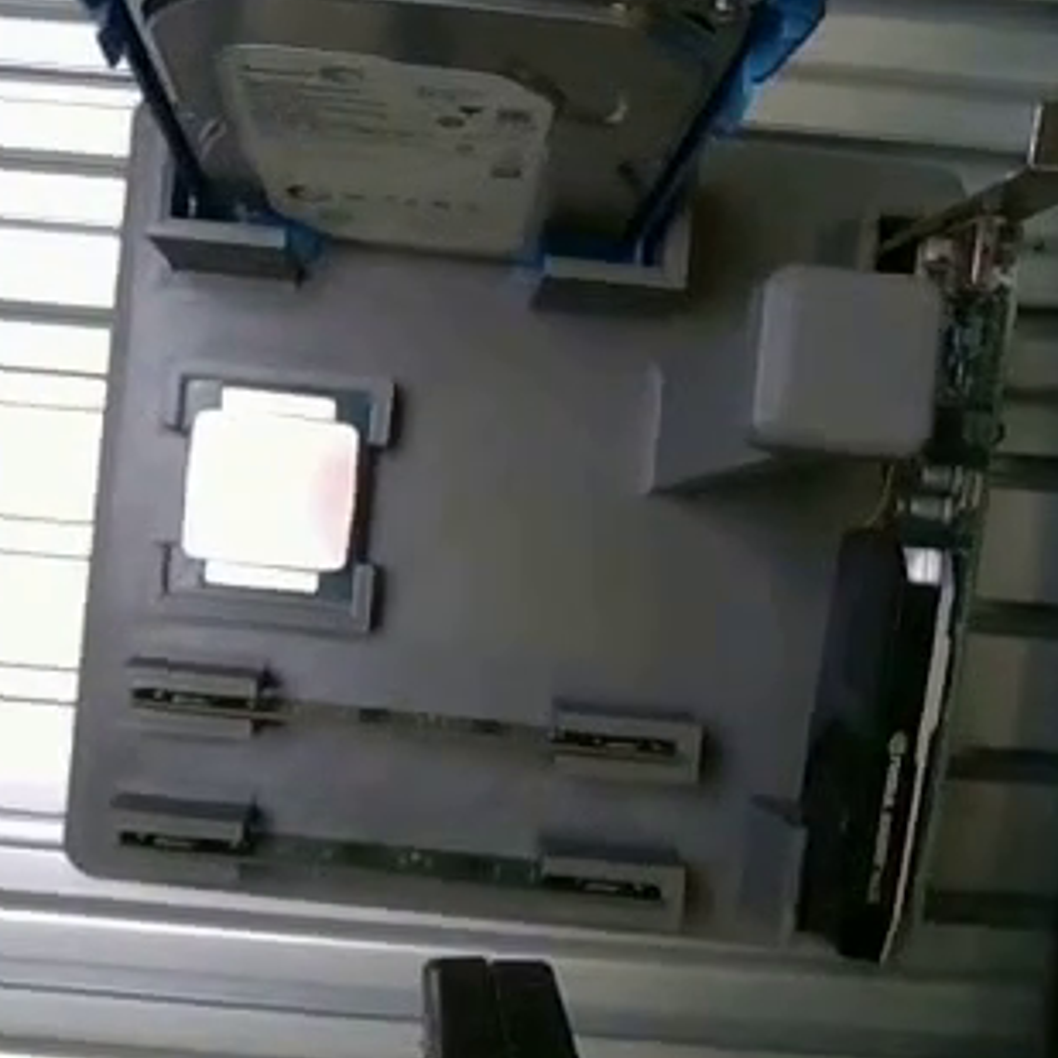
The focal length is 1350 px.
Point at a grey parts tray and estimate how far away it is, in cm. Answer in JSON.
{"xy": [361, 737], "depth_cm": 35.4}
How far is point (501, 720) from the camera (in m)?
0.352
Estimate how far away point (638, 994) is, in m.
0.361
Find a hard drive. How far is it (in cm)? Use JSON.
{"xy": [381, 53], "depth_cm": 22.4}
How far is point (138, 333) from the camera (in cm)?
35.1
